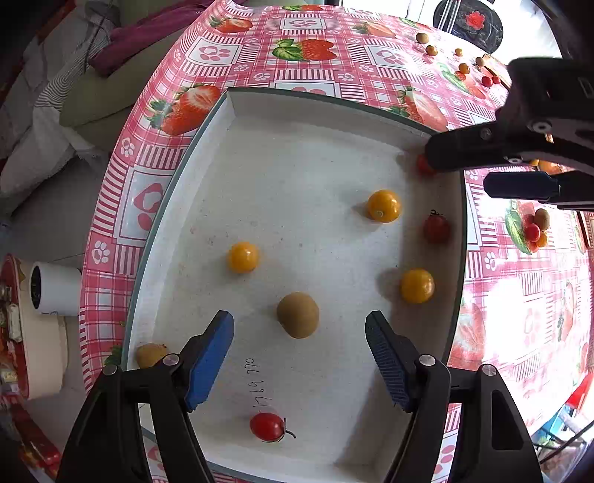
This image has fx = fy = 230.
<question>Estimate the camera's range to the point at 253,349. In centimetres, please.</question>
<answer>14.7 centimetres</answer>
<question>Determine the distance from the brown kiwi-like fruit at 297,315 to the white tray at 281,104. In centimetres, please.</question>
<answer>17.1 centimetres</answer>
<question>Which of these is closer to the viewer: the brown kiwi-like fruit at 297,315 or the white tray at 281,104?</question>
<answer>the brown kiwi-like fruit</answer>
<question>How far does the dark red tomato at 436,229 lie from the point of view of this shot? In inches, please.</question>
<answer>5.9 inches</answer>
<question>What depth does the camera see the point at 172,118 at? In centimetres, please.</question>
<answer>18.4 centimetres</answer>
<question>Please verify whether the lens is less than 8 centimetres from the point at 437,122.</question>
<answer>nope</answer>
